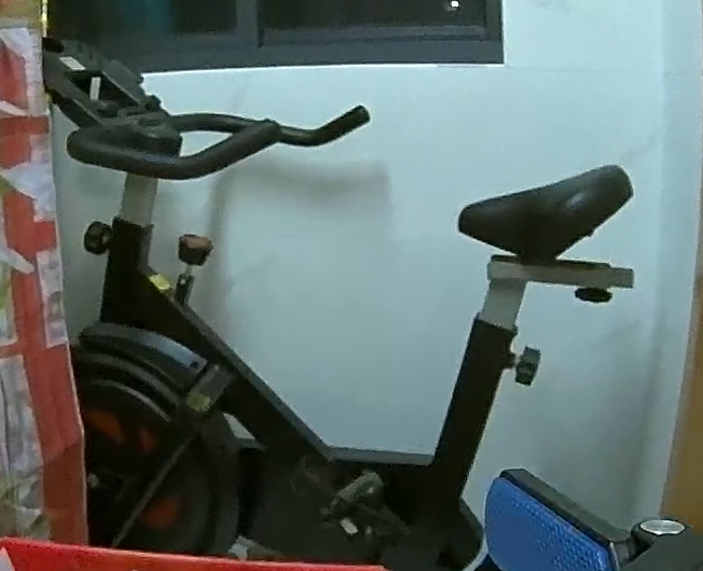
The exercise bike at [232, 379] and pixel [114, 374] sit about 0.21 m from each other.
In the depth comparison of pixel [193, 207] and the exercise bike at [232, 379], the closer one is the exercise bike at [232, 379].
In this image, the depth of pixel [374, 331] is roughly 1.50 m.
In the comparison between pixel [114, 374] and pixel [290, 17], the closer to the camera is pixel [114, 374].
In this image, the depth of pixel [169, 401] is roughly 1.30 m.
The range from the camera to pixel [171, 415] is 1.31 m.
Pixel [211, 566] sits 0.58 m from the camera.
